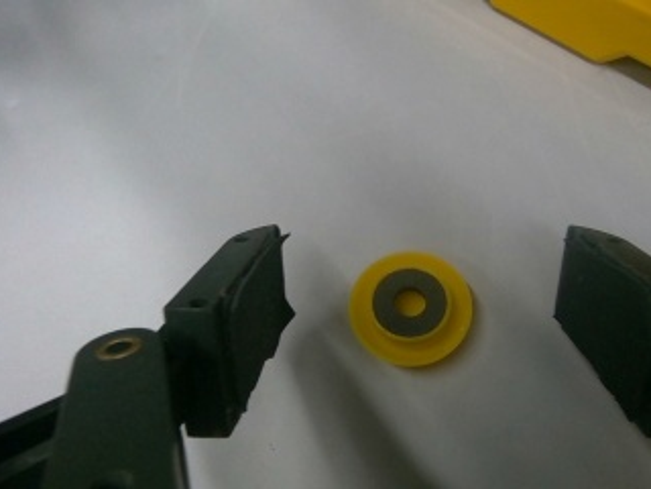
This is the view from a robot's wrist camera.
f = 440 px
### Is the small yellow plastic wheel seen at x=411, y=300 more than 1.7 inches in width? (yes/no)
No.

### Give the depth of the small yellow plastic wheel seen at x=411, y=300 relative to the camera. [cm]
10.7 centimetres.

